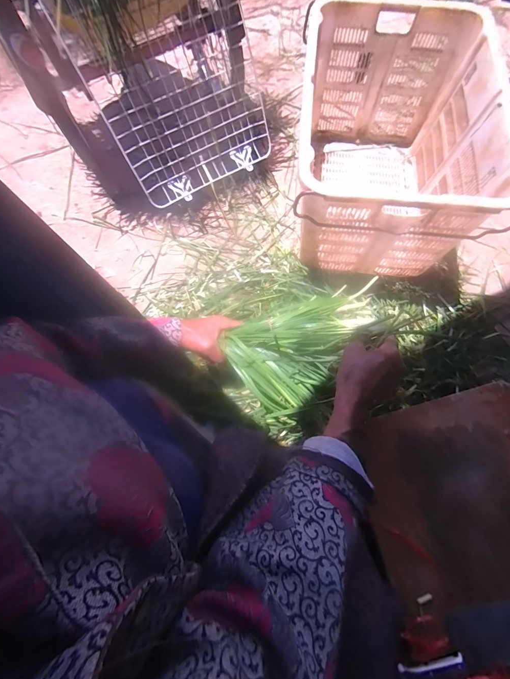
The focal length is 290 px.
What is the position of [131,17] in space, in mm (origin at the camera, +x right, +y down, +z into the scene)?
(-297, -781, 733)

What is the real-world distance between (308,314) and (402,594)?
485 mm

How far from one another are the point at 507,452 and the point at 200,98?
3.615 ft

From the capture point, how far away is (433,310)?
88.0 centimetres

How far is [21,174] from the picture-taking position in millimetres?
1093

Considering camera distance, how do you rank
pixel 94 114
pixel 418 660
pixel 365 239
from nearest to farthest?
1. pixel 418 660
2. pixel 365 239
3. pixel 94 114

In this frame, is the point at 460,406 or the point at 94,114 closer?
the point at 460,406

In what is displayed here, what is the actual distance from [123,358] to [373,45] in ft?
3.850

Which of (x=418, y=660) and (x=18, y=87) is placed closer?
(x=418, y=660)

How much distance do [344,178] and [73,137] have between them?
35.01 inches

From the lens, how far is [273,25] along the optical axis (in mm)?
1349

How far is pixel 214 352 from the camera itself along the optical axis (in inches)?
19.59

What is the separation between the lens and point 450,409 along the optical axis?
53.8 cm

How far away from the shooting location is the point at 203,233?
1.024 meters

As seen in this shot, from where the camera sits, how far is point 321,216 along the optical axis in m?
0.701

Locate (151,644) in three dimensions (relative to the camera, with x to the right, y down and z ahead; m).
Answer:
(-0.069, 0.206, 0.196)

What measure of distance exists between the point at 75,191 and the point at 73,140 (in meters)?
0.281

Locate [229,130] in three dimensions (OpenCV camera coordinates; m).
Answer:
(-0.071, -0.634, 0.900)

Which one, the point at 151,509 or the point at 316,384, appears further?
the point at 316,384

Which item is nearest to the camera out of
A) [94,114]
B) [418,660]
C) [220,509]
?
[220,509]

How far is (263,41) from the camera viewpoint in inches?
51.07

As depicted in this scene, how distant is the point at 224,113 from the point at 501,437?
1.056m

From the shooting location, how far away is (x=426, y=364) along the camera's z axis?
811mm
